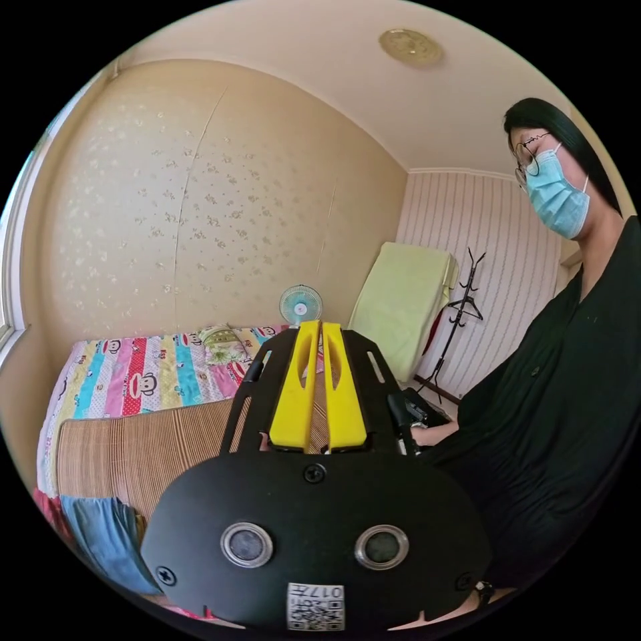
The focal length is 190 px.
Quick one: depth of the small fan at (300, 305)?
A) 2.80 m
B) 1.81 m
B
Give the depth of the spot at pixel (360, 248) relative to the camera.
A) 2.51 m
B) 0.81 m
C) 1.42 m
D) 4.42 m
A
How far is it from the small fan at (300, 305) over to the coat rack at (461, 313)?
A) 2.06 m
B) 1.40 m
A
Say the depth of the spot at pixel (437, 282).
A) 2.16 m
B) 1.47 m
A
